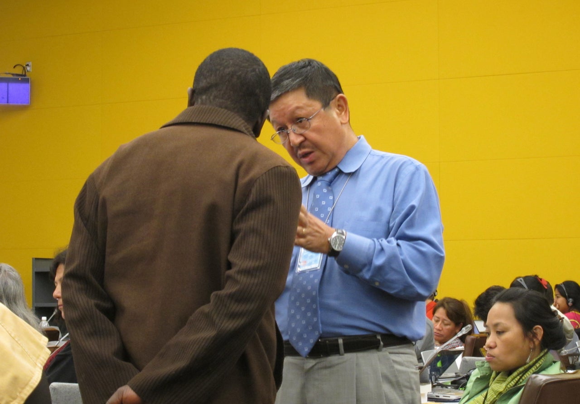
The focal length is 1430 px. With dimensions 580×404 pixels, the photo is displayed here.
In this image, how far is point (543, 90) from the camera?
1378 centimetres

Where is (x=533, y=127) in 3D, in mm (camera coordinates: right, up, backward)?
(2349, 725, -13781)

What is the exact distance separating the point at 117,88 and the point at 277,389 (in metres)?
13.9

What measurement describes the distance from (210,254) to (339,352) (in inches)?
35.9

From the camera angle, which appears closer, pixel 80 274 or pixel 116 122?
pixel 80 274

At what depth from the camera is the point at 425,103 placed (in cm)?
1426

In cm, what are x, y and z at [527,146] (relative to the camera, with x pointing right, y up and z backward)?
(229, 54, -1377)

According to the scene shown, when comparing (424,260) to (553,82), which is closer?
(424,260)

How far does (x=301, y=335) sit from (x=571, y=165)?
1066 cm

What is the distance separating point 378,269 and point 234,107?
654 millimetres

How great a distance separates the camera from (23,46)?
56.0ft

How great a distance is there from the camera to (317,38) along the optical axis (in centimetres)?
1504

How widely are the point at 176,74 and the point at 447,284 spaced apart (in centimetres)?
408

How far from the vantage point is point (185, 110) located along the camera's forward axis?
2.72 m

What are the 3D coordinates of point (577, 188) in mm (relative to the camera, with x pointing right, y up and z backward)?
(2726, 131, -13523)

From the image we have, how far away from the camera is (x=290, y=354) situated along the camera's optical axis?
3.41 meters

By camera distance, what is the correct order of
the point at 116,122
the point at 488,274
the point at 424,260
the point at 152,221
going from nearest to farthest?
the point at 152,221 → the point at 424,260 → the point at 488,274 → the point at 116,122

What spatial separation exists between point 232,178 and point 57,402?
2545 mm

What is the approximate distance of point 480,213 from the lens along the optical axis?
1382 centimetres

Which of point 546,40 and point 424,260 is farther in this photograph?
point 546,40

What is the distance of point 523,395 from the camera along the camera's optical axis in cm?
333

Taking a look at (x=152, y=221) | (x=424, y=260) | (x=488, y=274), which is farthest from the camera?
(x=488, y=274)

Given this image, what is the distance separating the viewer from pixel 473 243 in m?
13.8
